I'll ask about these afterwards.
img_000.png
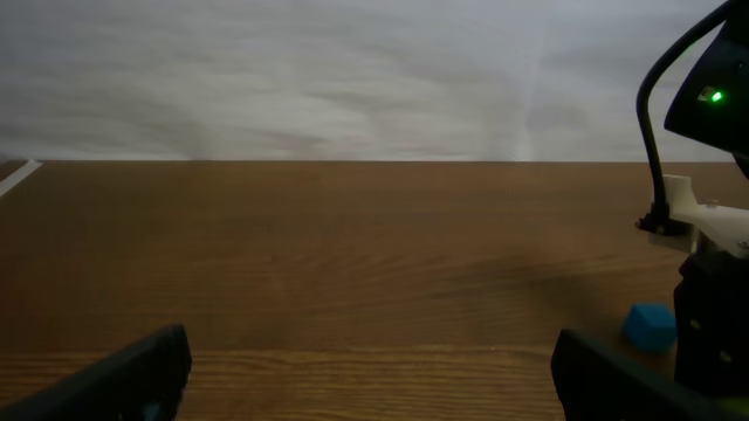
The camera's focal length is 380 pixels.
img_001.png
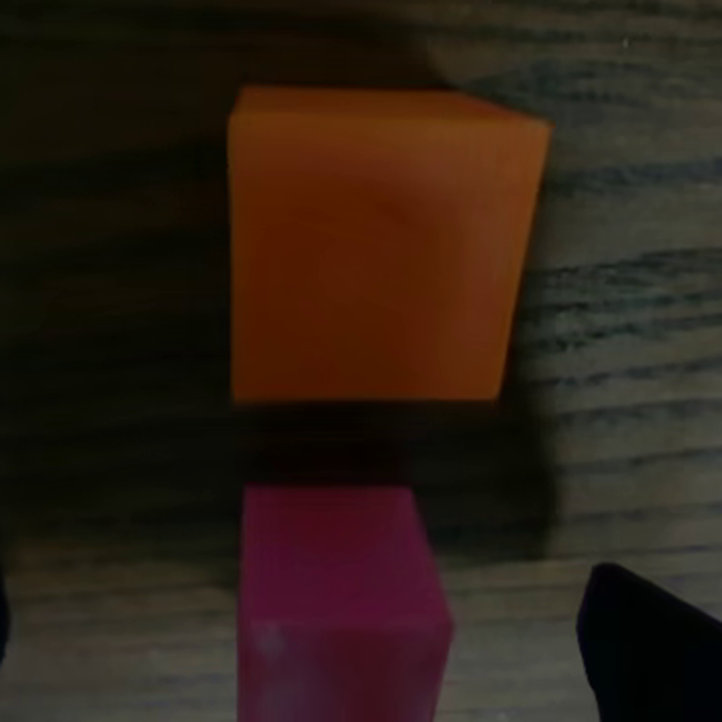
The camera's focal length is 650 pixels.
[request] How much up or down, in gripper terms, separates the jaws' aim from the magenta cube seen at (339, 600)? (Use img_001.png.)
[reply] Up by 14 mm.
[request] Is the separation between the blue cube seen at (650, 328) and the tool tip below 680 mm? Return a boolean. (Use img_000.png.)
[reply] True
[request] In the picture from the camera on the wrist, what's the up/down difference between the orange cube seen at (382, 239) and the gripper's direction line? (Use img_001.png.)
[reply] Up by 60 mm.
